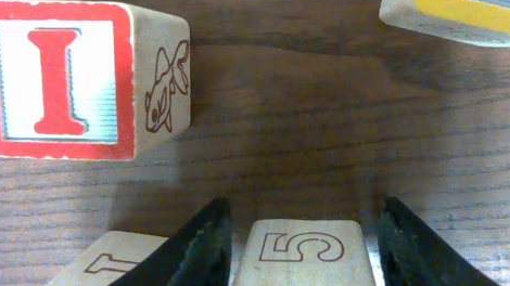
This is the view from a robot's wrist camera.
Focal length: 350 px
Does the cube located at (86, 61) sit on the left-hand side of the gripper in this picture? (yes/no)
Yes
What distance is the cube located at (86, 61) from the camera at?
6.4 cm
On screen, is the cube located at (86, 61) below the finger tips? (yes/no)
No
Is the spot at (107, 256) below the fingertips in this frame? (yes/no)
Yes
